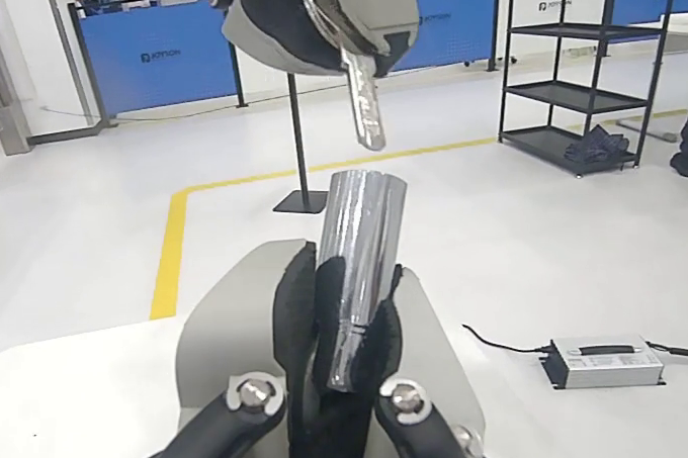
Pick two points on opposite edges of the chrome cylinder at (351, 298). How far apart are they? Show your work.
Real span ~ 5.0 cm
Opposite edges: (340, 391), (368, 171)
Span in pixels = sqrt((368 - 340)**2 + (391 - 171)**2) = 222 px
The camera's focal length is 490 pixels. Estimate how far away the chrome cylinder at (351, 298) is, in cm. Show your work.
Depth = focal length * real span / span in pixels = 490 * 5.0 / 222 = 11.0 cm
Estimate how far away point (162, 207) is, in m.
2.839
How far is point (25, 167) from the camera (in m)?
4.118
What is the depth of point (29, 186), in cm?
358.5
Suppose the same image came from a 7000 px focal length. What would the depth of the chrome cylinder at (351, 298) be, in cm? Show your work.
Depth = focal length * real span / span in pixels = 7000 * 5.0 / 222 = 157.7 cm
